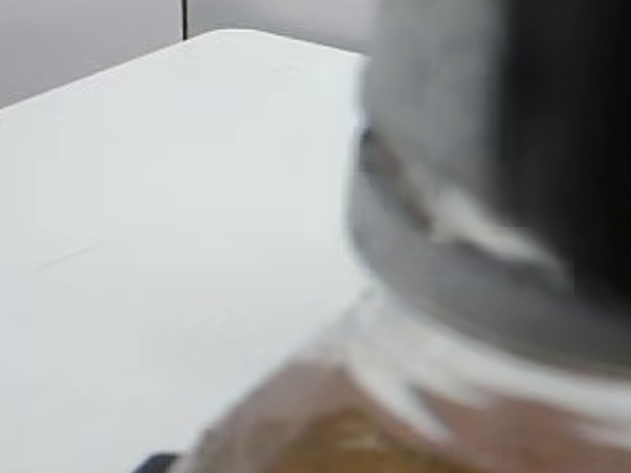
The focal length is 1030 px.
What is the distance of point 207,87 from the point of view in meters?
0.539

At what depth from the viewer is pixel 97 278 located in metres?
0.371

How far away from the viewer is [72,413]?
12.02 inches

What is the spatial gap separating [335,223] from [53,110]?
16.5 cm

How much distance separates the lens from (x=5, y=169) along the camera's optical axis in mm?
443

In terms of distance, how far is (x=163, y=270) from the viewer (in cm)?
37.7

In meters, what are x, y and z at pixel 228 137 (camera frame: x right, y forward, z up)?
(-0.040, 0.484, 0.046)

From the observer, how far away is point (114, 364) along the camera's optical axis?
1.069 feet

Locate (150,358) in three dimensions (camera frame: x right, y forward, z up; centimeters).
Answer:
(-5.0, 33.0, -3.8)

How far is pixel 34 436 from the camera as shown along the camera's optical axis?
29.7cm

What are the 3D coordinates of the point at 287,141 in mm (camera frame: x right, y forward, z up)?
(-13, 482, 44)

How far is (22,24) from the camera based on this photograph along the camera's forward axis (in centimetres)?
59.5

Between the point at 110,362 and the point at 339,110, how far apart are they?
22.9 cm

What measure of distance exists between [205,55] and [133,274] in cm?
23.6

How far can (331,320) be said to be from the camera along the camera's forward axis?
35.1 cm
